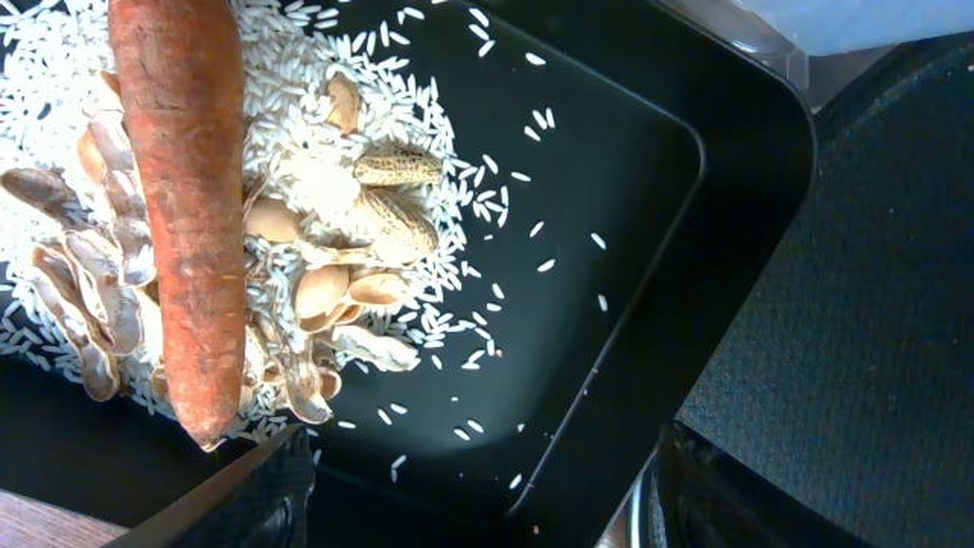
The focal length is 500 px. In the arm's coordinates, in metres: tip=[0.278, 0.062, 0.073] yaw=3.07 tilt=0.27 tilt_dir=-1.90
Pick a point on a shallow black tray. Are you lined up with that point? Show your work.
Shallow black tray: at (667, 168)
Where the gripper would land: (474, 331)
Offset right in the image ≈ 0.063 m
Offset up in the image ≈ 0.056 m
Image right, in the arm's axes = (cos(yaw), sin(yaw)) = (cos(3.07), sin(3.07)) = (-0.997, 0.072)
Image up, in the arm's axes = (-sin(yaw), cos(yaw)) = (-0.072, -0.997)
Move = offset right · image right + offset up · image up = 0.063 · (-0.997, 0.072) + 0.056 · (-0.072, -0.997) = (-0.067, -0.051) m
New position = tip + move = (0.278, 0.062) + (-0.067, -0.051) = (0.211, 0.011) m
Distance to move = √((-0.067)² + (-0.051)²) = 0.084 m
Lined up (within 0.02 m)? 0.084 ≥ 0.02, so no
